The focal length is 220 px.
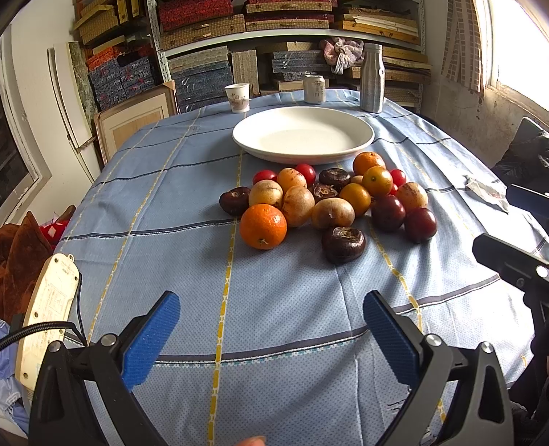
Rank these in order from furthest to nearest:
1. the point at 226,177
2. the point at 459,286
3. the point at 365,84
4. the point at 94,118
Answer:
the point at 94,118, the point at 365,84, the point at 226,177, the point at 459,286

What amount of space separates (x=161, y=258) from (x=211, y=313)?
0.333ft

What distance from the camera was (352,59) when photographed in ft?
3.60

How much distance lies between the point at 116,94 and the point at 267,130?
4.938ft

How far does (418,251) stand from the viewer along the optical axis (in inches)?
7.75

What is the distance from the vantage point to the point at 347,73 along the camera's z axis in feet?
3.84

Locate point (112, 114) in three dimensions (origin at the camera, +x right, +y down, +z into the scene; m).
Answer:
(-1.091, -0.749, 1.089)

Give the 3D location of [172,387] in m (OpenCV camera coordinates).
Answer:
(-0.076, 0.122, 0.120)

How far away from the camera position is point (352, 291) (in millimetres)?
173

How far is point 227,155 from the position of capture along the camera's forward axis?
388mm

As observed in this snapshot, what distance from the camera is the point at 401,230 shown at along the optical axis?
0.23m

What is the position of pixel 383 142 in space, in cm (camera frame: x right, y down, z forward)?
(21.2, -15.8, 37.8)

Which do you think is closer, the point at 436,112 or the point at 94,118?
the point at 94,118

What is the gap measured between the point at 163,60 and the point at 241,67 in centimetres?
52.2

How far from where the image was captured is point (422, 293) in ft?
0.50

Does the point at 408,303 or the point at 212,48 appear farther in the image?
the point at 212,48

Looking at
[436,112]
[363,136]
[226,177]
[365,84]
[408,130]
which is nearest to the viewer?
[226,177]

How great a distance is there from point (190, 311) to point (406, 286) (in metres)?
0.19

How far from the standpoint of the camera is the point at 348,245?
193mm

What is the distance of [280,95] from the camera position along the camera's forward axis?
2.215ft

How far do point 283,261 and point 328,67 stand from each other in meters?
1.53

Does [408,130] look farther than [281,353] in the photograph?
Yes

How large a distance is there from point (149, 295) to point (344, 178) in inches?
10.40
